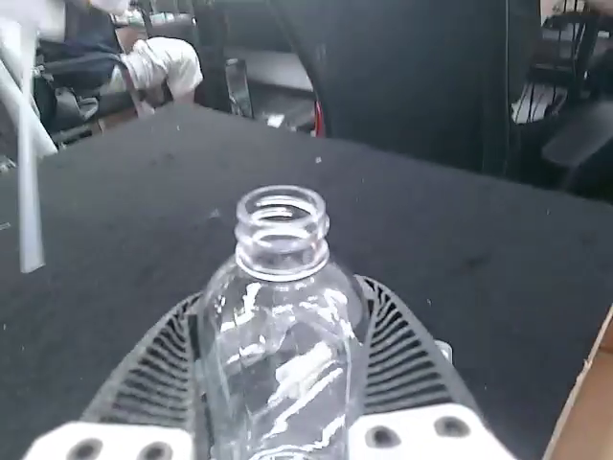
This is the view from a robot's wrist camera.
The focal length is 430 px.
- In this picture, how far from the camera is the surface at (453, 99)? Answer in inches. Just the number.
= 25.7
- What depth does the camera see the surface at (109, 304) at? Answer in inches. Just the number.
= 13.2
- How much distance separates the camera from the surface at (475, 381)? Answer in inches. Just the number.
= 10.0
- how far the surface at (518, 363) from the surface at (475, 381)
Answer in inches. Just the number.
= 1.2
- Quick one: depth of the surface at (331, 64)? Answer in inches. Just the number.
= 29.0
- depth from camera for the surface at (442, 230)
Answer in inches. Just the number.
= 14.4
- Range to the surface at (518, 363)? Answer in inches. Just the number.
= 10.2
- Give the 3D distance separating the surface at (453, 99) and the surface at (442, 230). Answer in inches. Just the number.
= 14.2
